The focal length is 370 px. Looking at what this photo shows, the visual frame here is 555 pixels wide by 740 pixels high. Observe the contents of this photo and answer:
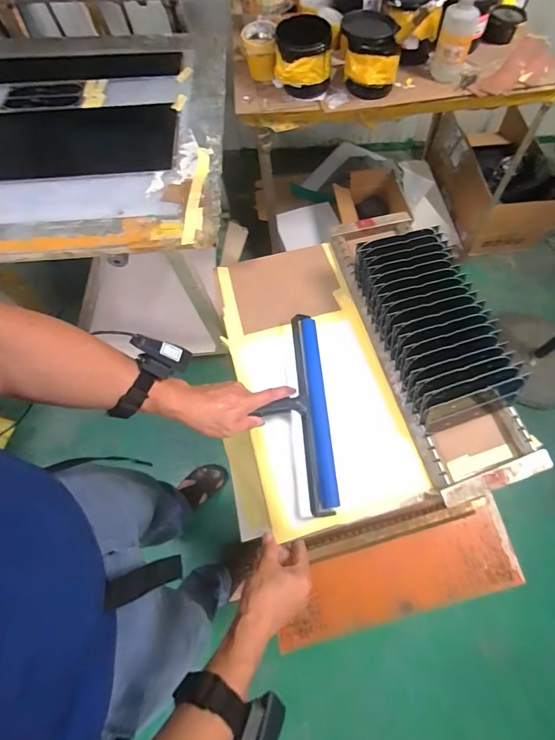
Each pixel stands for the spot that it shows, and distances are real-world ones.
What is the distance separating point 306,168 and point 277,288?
1.445 metres

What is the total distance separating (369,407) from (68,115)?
1.116 metres

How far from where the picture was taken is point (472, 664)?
47.25 inches

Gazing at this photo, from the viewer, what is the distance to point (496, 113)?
156.4 cm

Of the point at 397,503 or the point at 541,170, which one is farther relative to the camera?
the point at 541,170

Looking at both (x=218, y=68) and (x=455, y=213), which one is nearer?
(x=218, y=68)

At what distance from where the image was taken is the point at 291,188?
1.671 meters

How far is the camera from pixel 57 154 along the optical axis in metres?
1.111

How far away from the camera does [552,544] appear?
1.255m

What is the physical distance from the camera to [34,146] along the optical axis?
107.9 cm

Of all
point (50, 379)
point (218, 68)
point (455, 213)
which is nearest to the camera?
point (50, 379)

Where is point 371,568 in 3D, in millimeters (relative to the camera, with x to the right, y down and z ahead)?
(189, 368, 758)

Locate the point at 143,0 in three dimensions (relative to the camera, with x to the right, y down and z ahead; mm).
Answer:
(-347, -969, 894)

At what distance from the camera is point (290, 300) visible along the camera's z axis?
69.8 centimetres

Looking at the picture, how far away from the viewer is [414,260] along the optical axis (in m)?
0.600

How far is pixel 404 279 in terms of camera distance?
23.12 inches

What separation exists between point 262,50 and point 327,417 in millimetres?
869

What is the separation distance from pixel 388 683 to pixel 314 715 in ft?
0.750

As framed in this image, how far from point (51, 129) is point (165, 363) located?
1.017m

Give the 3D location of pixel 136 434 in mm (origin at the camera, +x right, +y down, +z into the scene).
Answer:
(-472, 201, 1413)

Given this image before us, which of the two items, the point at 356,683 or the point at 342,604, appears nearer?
the point at 342,604

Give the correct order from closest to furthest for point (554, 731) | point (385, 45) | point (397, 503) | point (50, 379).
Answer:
point (50, 379), point (397, 503), point (385, 45), point (554, 731)

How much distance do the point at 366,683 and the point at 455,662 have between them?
28.0cm
